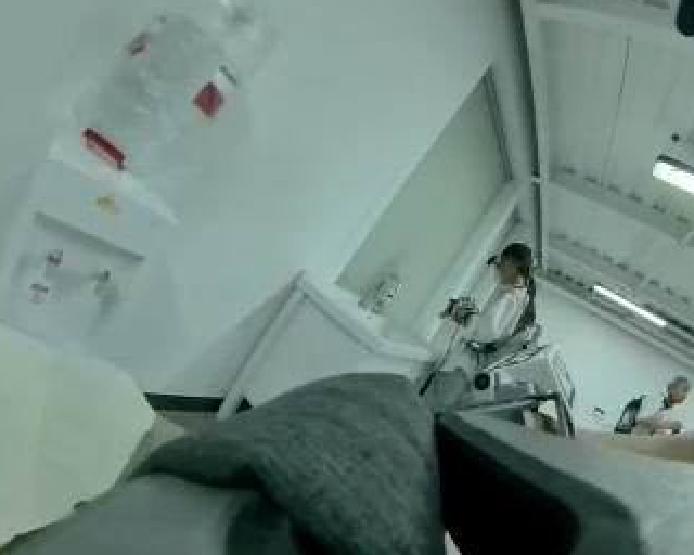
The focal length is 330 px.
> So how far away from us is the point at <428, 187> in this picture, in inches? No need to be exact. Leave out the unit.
85
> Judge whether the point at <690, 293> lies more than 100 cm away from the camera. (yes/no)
Yes
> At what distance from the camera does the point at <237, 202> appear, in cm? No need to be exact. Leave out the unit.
114
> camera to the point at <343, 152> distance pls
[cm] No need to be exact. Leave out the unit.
133
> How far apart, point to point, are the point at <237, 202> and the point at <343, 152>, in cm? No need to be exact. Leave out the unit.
49
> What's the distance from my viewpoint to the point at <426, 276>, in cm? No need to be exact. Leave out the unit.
276
